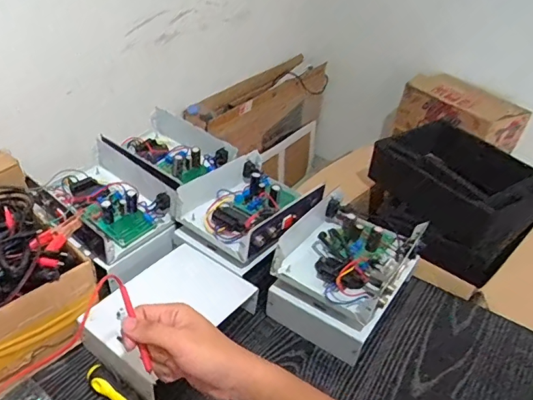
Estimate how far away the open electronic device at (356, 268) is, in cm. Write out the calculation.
Edges: (426, 222), (341, 360)
Actual size: about 24.3 cm
Apparent size = sqrt((426 - 341)^2 + (360 - 222)^2) = 162 px
Focal length: about 460 px
Depth = focal length * actual size / apparent size = 460 * 24.3 / 162 = 69.0 cm
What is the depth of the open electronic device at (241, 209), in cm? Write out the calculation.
Edges: (176, 219), (324, 189)
Actual size: about 24.2 cm
Apparent size = sqrt((324 - 176)^2 + (219 - 189)^2) = 151 px
Depth = focal length * actual size / apparent size = 460 * 24.2 / 151 = 73.7 cm
